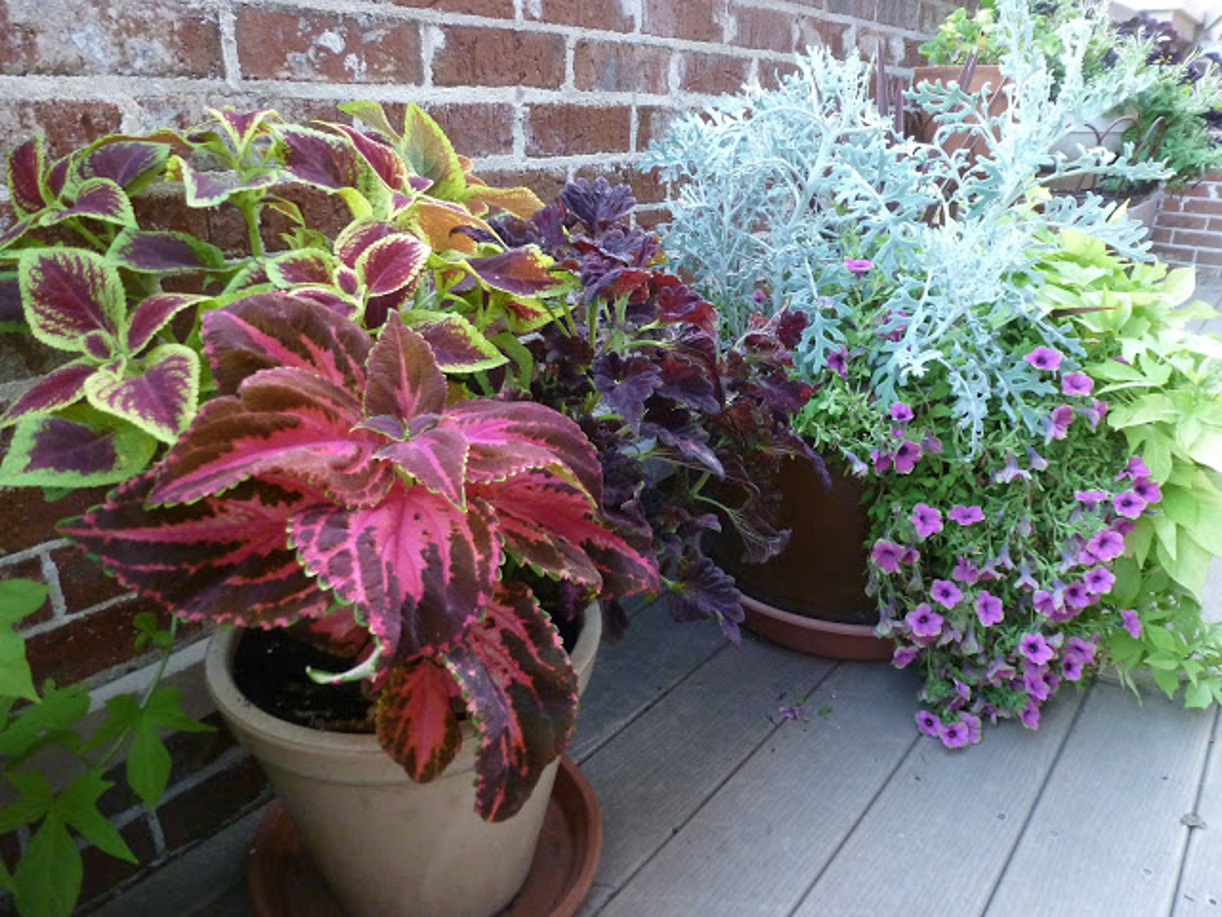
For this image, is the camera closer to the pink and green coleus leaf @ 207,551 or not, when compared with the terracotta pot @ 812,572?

yes

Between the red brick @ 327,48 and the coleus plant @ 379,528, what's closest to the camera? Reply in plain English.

The nearer to the camera, of the red brick @ 327,48 and the coleus plant @ 379,528, is the coleus plant.

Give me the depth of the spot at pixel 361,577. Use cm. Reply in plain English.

Seen from the camera, the spot at pixel 361,577 lies at a depth of 60.3cm.

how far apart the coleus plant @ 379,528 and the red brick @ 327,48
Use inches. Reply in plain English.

The estimated distance from the red brick @ 327,48 to the coleus plant @ 379,528 is 19.5in.

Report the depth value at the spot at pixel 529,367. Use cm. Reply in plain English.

In camera coordinates, the spot at pixel 529,367 has a depth of 86.4cm.

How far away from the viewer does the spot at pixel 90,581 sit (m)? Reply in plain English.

Along the camera's viewing axis, the spot at pixel 90,581 is 0.857m out.

